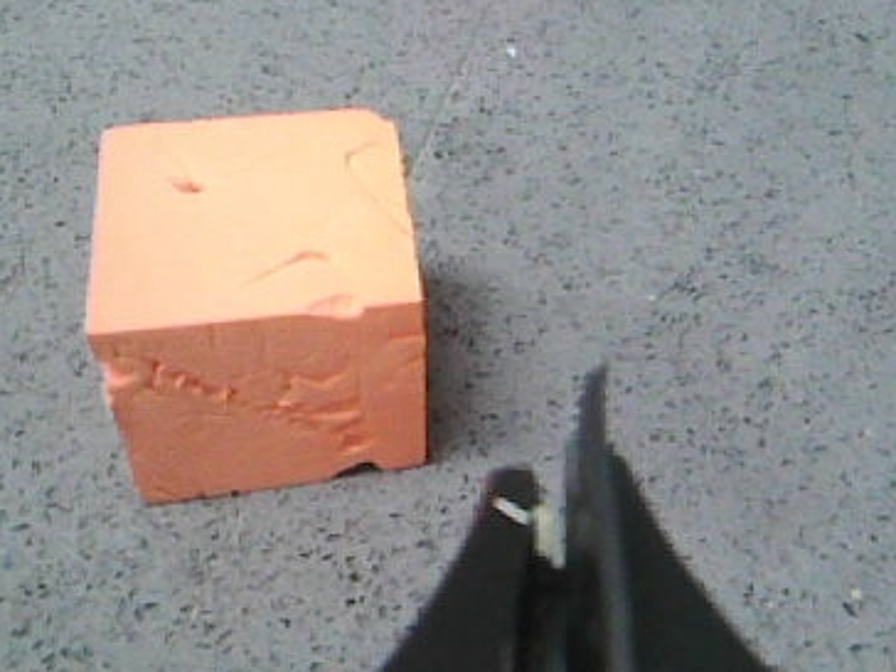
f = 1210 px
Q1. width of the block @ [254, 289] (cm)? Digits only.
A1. 6.2

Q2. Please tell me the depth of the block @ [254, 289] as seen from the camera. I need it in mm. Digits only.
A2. 236

